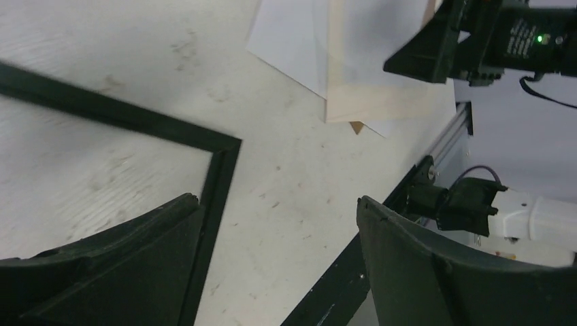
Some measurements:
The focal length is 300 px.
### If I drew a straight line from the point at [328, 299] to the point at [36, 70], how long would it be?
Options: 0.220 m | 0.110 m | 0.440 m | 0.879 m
0.440 m

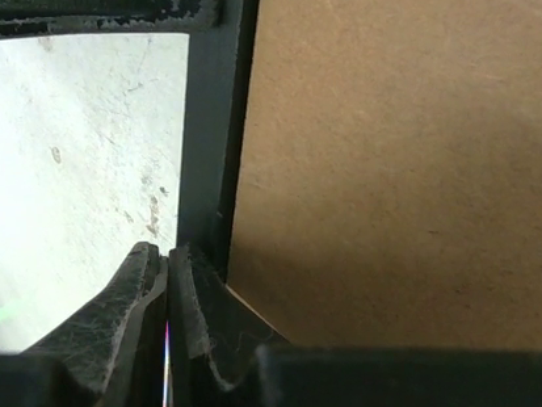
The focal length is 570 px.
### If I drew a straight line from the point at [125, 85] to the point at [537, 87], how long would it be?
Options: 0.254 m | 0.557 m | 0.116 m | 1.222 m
0.116 m

